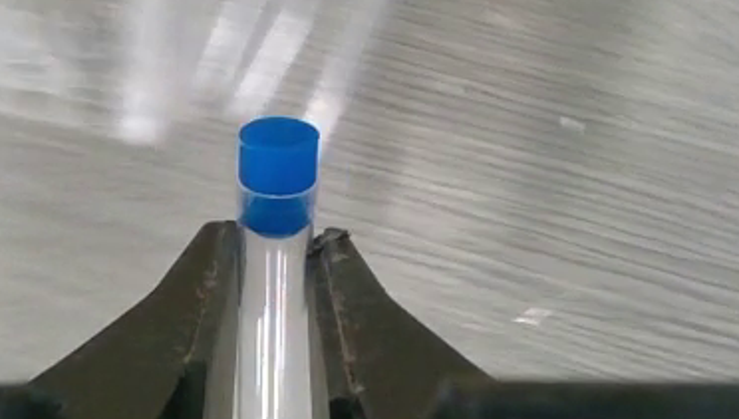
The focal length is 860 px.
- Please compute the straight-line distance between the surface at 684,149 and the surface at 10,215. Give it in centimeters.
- 20.9 cm
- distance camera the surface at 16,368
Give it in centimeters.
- 29.9 cm
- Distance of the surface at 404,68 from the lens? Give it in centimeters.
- 24.2 cm
